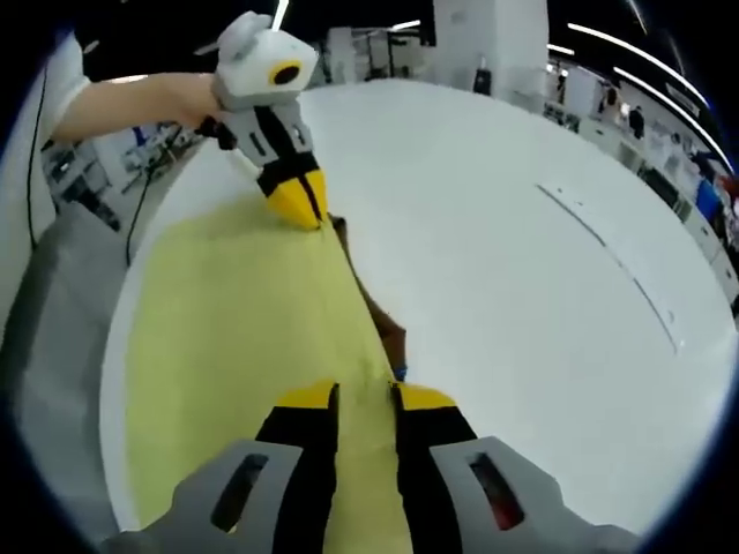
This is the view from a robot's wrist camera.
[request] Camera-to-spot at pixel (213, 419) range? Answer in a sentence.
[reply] The spot at pixel (213, 419) lies at roughly 4.1 in from the camera.
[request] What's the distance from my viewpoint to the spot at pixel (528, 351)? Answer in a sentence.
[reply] From the lens, the spot at pixel (528, 351) is about 5.0 in away.
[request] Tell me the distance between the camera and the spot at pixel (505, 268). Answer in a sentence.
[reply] The spot at pixel (505, 268) has a depth from the camera of 6.7 in.
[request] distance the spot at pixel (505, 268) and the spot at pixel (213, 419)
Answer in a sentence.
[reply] A string stretched from the spot at pixel (505, 268) to the spot at pixel (213, 419) would measure 9.0 in.
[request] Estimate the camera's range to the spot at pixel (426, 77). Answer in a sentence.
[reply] Seen from the camera, the spot at pixel (426, 77) lies at a depth of 93.1 in.
